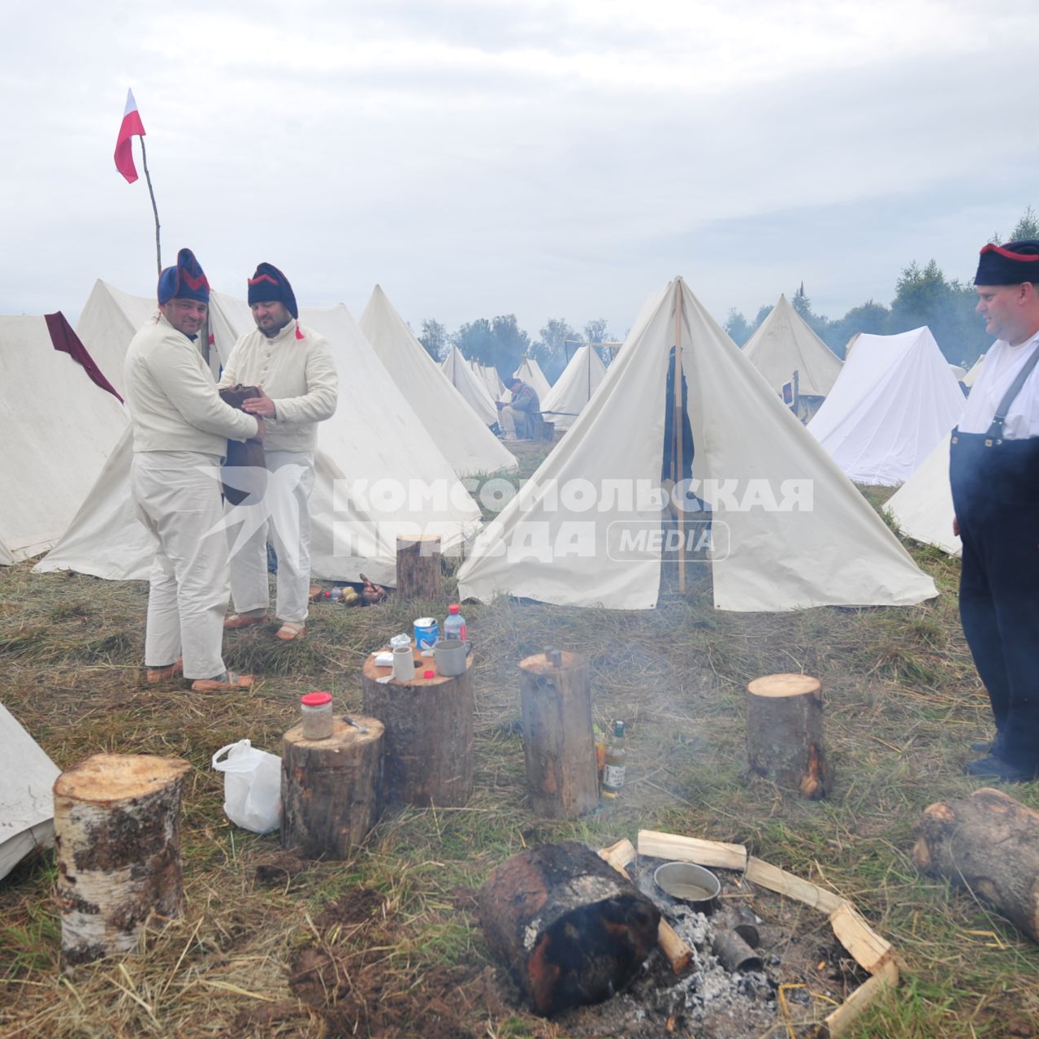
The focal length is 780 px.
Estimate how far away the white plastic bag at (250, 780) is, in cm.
245.1
